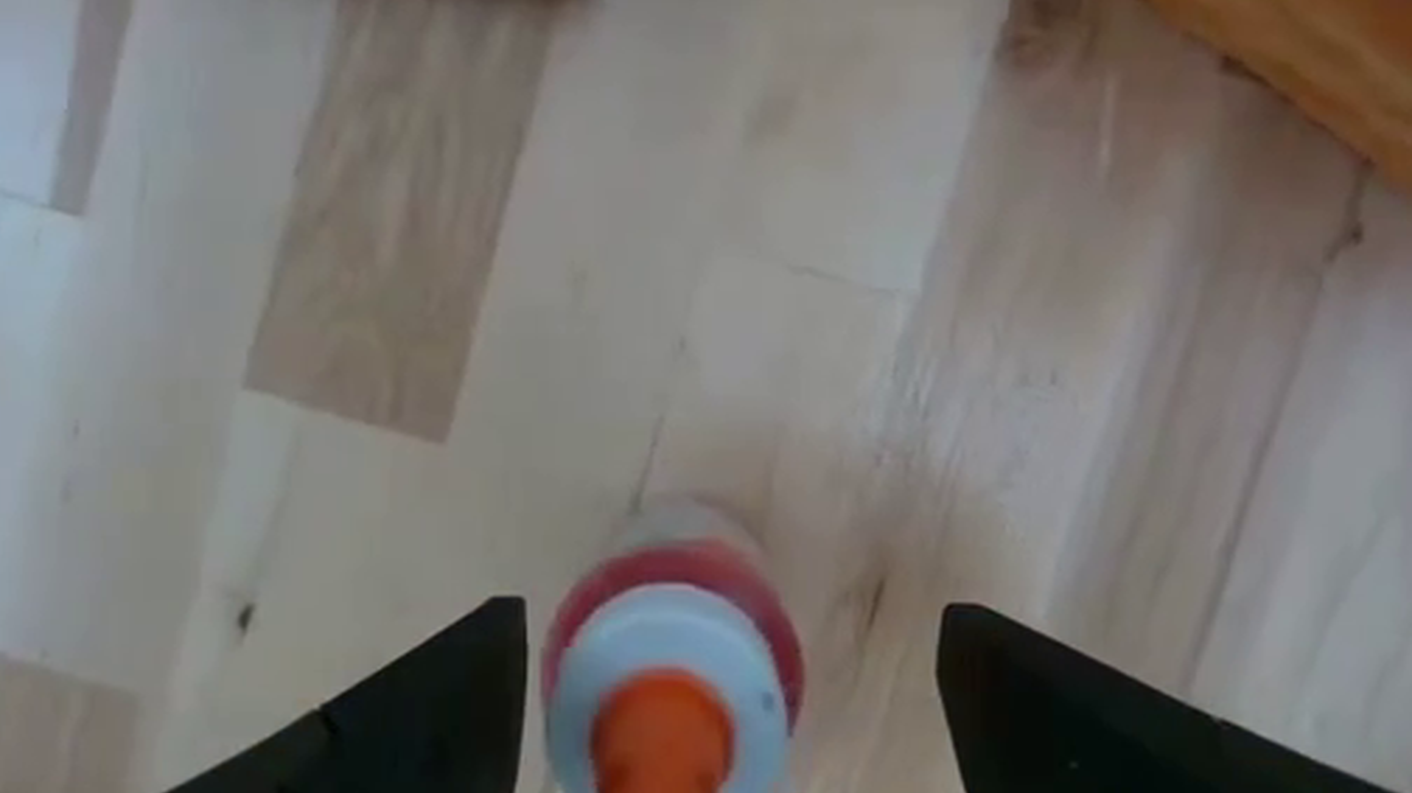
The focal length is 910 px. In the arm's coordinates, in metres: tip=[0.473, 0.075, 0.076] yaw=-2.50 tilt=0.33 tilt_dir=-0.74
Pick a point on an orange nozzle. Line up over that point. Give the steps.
Orange nozzle: pixel (659, 743)
Where the gripper would land: (738, 639)
Gap right in the picture: about -0.008 m
Gap up in the picture: about -0.008 m
Picture right, in the arm's axes = (cos(yaw), sin(yaw)) = (cos(-2.50), sin(-2.50)) = (-0.801, -0.598)
Picture up, in the arm's axes = (-sin(yaw), cos(yaw)) = (0.598, -0.801)
Move = gap right * picture right + gap up * picture up = -0.008 * (-0.801, -0.598) + (-0.008) * (0.598, -0.801) = (0.002, 0.011) m
Goal = tip + move = (0.473, 0.075) + (0.002, 0.011) = (0.475, 0.086) m
Length of the move = sqrt(0.002^2 + 0.011^2) = 0.011 m
Lined up already (within 0.02 m)? 0.011 < 0.02, so yes
